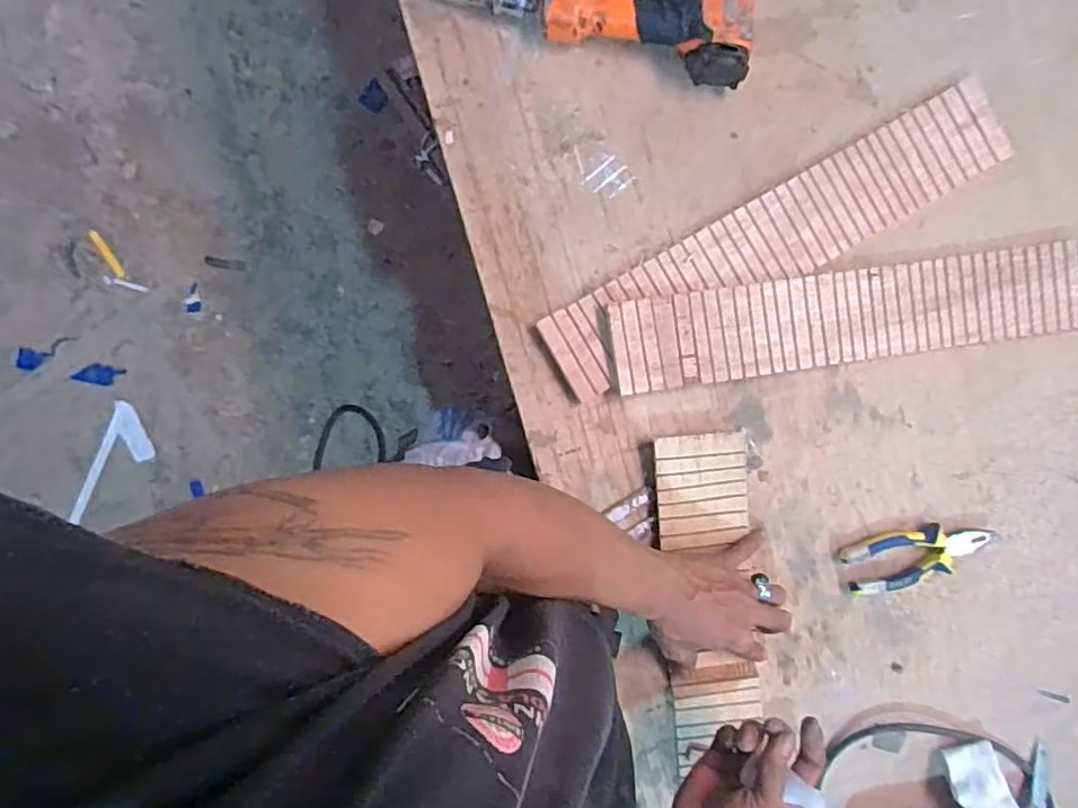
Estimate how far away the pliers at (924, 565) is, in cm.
69.7
